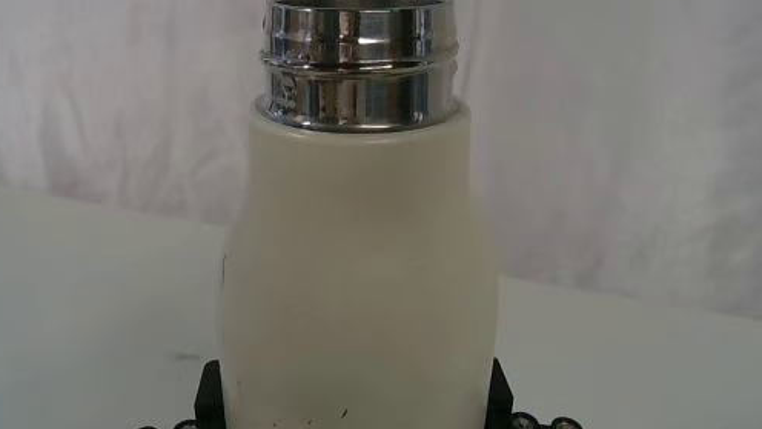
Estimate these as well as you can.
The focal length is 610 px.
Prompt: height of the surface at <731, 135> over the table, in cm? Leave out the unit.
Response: 10.3

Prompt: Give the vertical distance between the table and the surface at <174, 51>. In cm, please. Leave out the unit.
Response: 13.8

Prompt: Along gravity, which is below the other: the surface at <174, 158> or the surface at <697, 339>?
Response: surface at <697, 339>

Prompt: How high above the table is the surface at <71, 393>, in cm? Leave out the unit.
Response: 0.0

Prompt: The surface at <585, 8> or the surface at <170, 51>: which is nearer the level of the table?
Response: surface at <170, 51>

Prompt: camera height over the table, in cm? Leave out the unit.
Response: 23.9

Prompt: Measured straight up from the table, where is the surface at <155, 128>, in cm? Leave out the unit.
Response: 6.0

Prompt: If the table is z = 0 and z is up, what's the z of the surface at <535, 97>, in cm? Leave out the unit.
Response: 12.1

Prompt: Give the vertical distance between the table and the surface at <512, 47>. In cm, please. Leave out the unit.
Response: 15.7

